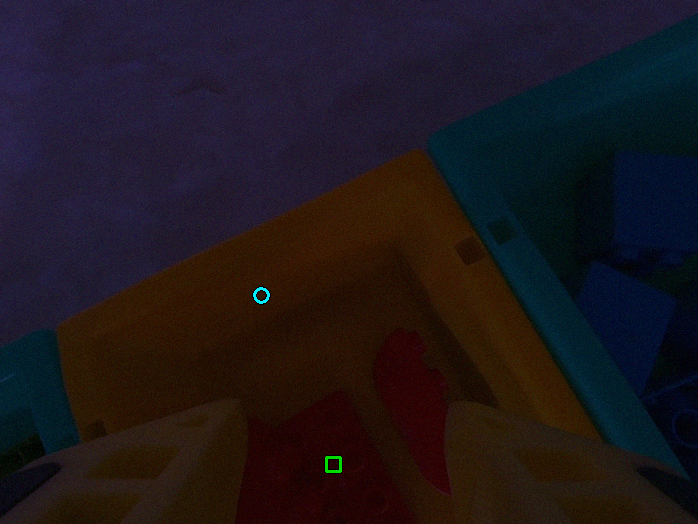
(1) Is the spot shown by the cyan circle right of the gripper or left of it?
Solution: left
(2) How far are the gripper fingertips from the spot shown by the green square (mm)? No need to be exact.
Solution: 76
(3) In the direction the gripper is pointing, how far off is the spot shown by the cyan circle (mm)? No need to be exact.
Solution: 65
